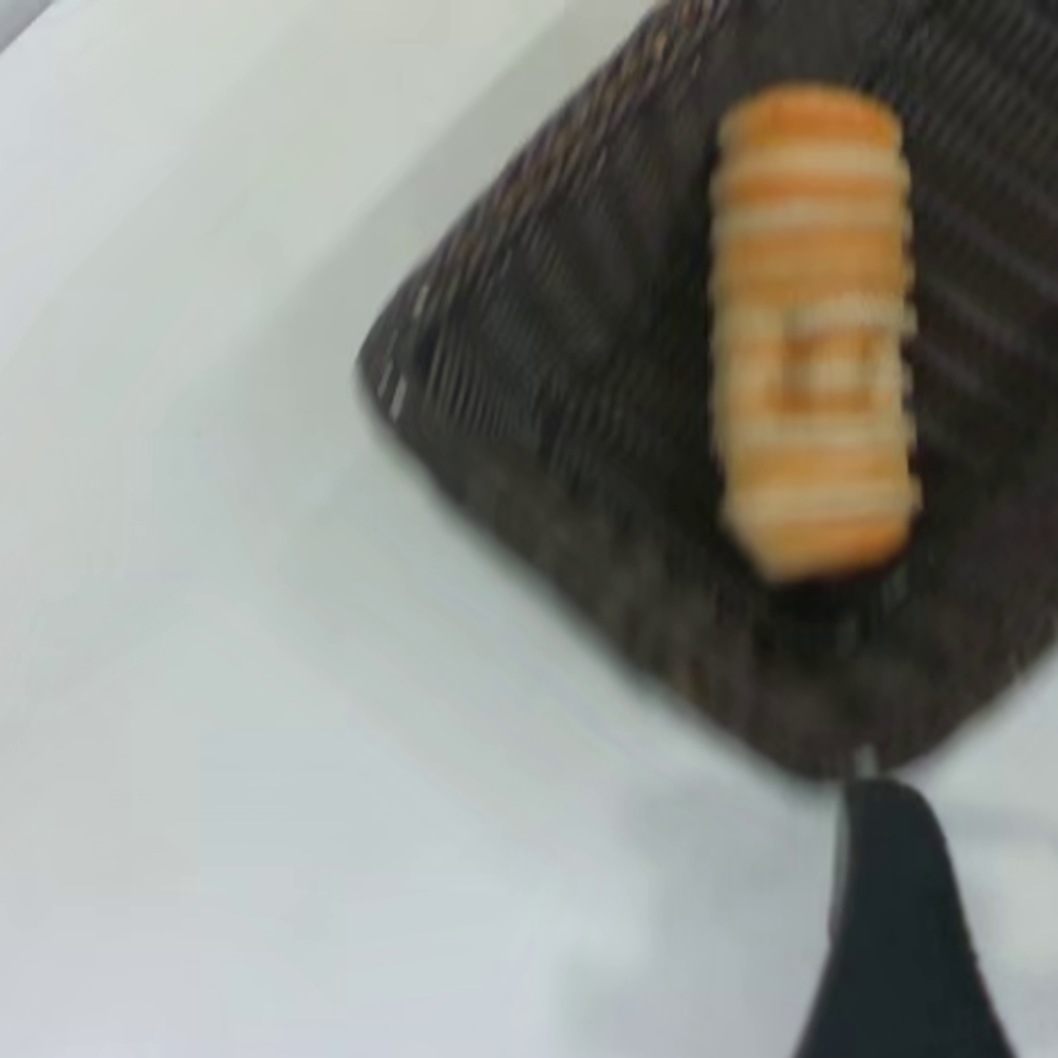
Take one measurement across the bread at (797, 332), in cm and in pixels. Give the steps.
Actual size ≈ 6.1 cm
Endpoints: (712, 335), (912, 330)
Size in the image = √((912 - 712)² + (335 - 330)²) = 200 px
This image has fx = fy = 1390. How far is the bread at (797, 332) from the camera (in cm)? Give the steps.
Depth = focal length · actual size / size in the image = 1390 · 6.1 / 200 = 42.4 cm
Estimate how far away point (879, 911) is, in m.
0.10
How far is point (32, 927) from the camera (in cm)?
46.2
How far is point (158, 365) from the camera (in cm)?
49.1
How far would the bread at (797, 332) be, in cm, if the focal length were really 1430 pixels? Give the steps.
Depth = focal length · actual size / size in the image = 1430 · 6.1 / 200 = 43.6 cm
